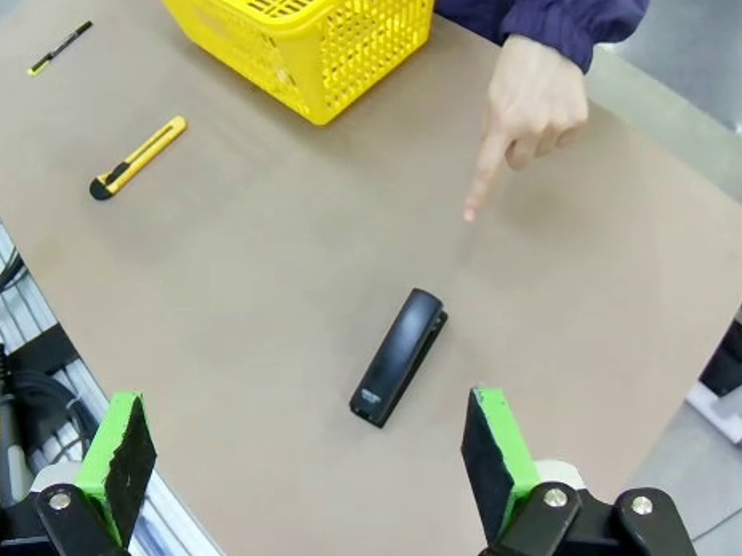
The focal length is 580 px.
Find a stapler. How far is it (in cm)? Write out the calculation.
Position in the image: (399, 356)
Edges: (362, 419), (434, 296)
Apparent size = sqrt((434 - 362)**2 + (419 - 296)**2) = 143 px
Actual size ~ 11.8 cm
Depth = focal length * actual size / apparent size = 580 * 11.8 / 143 = 47.9 cm
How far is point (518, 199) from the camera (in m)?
0.559
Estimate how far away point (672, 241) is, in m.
0.498
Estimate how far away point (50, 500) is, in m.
0.090
